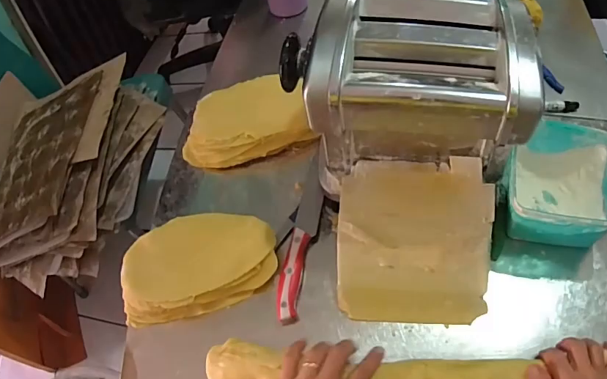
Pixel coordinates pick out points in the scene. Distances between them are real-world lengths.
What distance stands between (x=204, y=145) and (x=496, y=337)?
44.6 centimetres

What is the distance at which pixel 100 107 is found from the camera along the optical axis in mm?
858

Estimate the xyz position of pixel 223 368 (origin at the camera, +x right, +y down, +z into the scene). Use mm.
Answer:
(-93, 186, 450)

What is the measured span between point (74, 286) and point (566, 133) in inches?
51.00

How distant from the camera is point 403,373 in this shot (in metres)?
0.40

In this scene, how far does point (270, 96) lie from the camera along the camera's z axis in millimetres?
617

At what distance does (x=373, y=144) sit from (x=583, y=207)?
28.0 centimetres

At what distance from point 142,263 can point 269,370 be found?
0.680 ft

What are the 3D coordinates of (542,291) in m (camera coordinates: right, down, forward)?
(0.280, 0.124, 0.473)

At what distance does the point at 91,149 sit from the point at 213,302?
450 millimetres

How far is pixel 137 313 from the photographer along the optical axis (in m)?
0.52

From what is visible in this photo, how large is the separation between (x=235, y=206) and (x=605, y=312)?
19.09 inches

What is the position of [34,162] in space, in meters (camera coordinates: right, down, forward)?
(-0.572, -0.057, 0.818)

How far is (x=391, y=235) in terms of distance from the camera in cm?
49.0

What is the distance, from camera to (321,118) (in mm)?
420

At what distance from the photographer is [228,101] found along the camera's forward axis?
621mm

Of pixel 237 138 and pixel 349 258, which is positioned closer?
pixel 349 258

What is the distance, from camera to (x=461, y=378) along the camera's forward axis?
390 mm

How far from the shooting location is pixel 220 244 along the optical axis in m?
0.52
